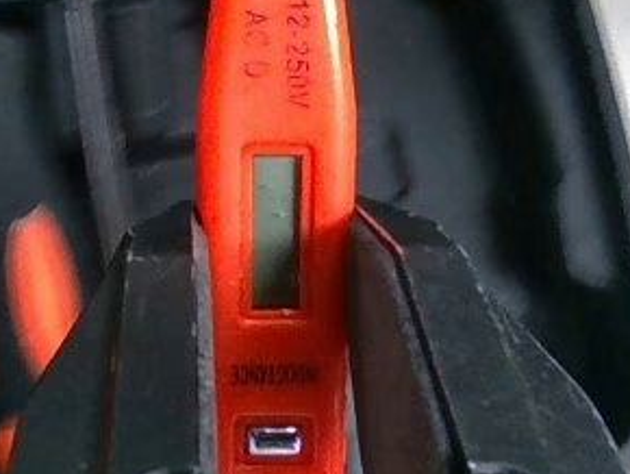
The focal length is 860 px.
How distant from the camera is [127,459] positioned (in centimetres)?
5.9

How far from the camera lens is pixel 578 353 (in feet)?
0.56

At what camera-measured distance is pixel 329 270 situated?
9.2cm

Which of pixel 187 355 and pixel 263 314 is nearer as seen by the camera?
pixel 187 355

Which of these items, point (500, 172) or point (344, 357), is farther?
point (500, 172)

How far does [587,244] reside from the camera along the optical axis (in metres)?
0.17

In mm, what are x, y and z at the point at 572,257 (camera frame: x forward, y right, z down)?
(167, 47, 4)

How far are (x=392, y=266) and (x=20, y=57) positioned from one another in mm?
99

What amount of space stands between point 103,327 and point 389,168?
0.11 meters

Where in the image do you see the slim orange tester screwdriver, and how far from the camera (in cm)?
[272, 72], 8.8 cm

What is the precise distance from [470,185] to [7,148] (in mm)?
90

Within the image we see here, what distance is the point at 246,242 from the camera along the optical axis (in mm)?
91

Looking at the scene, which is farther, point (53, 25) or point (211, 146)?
point (53, 25)

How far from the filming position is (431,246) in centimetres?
8.7

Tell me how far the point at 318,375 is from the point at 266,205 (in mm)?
20

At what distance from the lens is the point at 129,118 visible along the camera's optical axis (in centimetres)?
15.8

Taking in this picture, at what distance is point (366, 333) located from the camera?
0.09 m

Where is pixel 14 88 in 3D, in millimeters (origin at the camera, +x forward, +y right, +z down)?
(150, -55, -27)
